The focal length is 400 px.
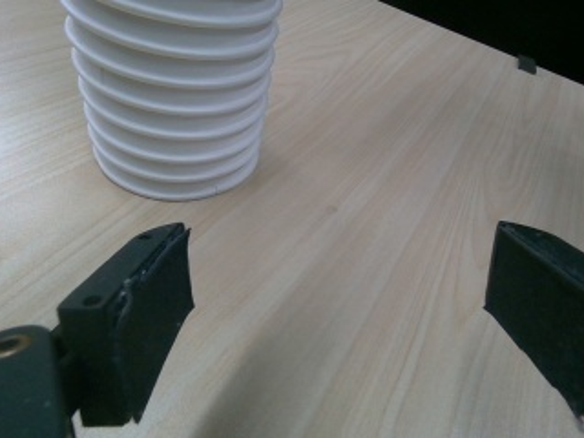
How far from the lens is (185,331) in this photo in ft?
0.493

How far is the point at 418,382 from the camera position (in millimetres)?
153

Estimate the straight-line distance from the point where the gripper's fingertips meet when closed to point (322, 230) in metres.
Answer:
0.087

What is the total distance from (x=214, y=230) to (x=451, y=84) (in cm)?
28.9

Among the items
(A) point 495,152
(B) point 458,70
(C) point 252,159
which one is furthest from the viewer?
(B) point 458,70

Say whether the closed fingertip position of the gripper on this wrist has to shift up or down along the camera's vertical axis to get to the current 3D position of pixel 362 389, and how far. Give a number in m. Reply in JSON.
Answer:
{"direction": "down", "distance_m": 0.056}

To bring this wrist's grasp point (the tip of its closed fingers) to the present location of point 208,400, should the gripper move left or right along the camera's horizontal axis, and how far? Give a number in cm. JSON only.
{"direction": "left", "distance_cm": 4.0}

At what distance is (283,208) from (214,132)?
0.055m

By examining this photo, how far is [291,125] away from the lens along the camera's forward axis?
0.858 ft

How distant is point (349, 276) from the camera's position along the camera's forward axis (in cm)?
18.3

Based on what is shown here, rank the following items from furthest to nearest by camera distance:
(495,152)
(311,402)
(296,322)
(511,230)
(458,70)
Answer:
(458,70)
(495,152)
(296,322)
(311,402)
(511,230)

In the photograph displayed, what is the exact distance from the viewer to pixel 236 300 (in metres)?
0.163

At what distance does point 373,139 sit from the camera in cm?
27.0

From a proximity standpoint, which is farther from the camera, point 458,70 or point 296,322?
point 458,70

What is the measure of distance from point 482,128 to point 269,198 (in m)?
0.207

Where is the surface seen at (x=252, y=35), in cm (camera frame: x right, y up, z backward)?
(-1.5, 7.2, -15.6)

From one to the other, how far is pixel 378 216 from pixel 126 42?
0.144 meters

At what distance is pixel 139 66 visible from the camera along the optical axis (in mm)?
147

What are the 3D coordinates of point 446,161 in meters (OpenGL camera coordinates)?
(0.106, 0.039, -0.269)

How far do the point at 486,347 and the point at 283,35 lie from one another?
31.1cm

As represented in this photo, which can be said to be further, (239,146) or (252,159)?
(252,159)

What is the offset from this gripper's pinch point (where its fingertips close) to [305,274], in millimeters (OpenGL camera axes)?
(-6, -18, -66)

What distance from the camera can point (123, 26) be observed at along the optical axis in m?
0.138

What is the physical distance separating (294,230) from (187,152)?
0.063 meters

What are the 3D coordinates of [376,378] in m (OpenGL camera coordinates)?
(0.033, -0.061, -0.151)

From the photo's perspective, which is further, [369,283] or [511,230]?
[369,283]

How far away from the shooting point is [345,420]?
0.138m
